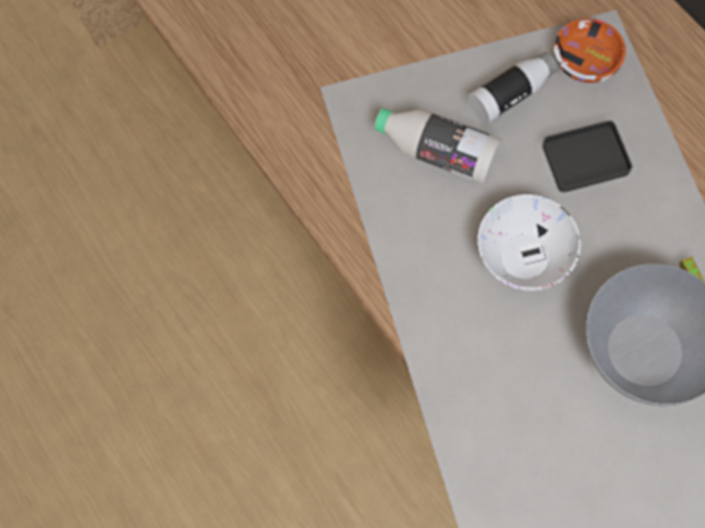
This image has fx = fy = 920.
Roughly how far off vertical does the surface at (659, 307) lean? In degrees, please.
42
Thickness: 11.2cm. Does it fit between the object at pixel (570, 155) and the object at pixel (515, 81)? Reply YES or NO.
NO
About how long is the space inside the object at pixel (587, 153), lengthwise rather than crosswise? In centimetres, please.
9.2
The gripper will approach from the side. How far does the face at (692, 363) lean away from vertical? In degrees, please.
41
